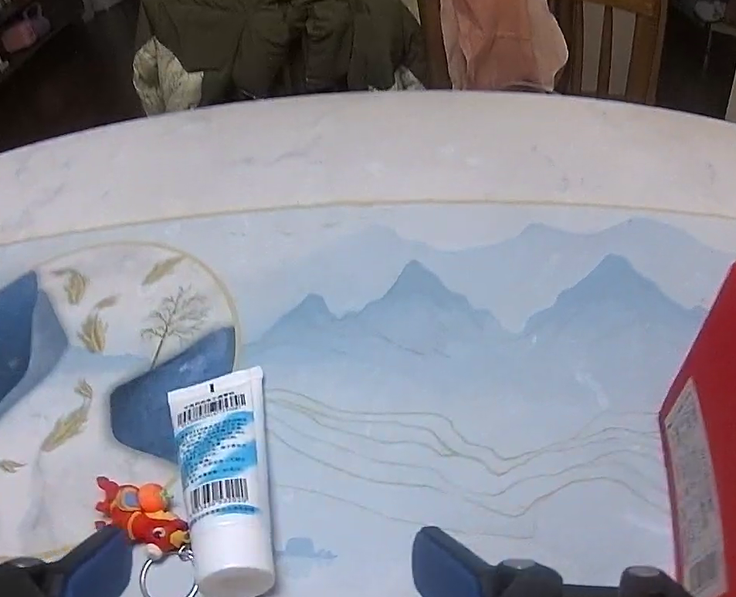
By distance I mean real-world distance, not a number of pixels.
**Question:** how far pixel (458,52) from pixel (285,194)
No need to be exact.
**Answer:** Estimated: 0.72 m.

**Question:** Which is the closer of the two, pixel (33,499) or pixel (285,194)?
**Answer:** Pixel (33,499).

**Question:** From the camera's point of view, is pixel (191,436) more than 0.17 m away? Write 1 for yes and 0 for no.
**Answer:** 1

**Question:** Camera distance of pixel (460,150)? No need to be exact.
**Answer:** Roughly 0.46 m from the viewpoint.

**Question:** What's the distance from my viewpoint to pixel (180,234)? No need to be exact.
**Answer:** 0.41 m, roughly.

